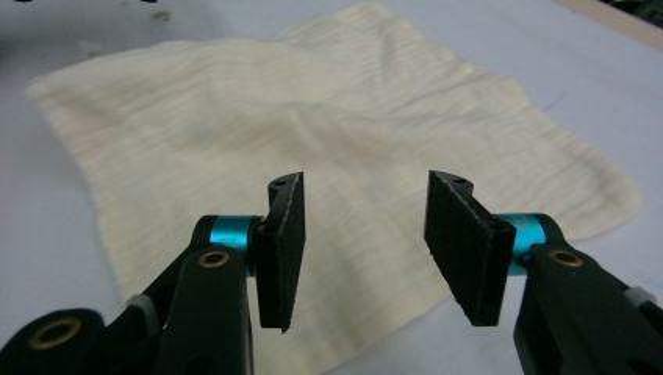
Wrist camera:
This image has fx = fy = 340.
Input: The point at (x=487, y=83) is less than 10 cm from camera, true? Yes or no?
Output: No
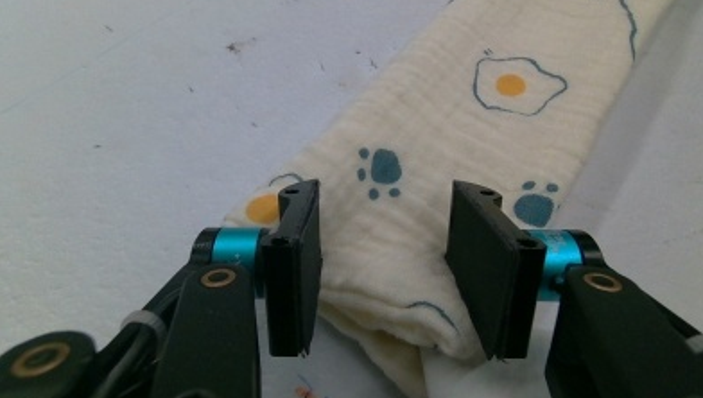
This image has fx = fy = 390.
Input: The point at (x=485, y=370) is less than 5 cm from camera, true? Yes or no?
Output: No
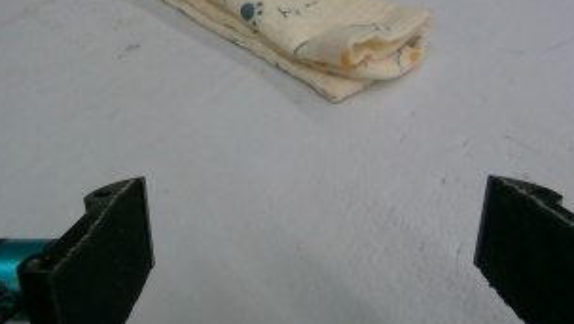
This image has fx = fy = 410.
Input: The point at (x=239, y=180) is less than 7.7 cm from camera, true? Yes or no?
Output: No
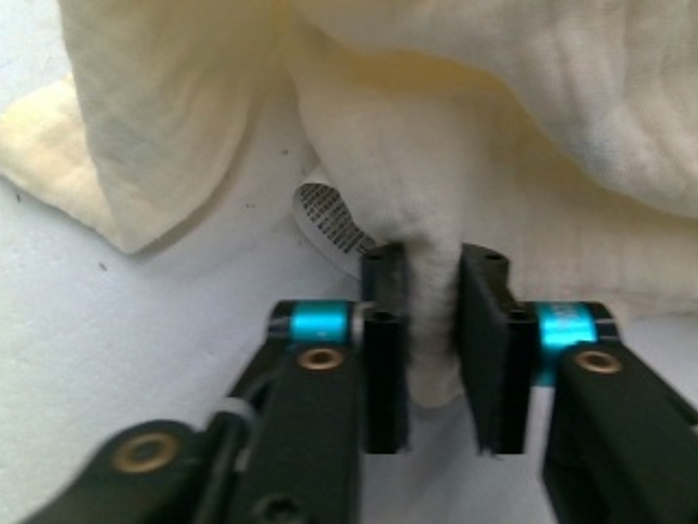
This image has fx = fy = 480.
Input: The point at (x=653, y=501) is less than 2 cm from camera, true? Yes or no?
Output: No
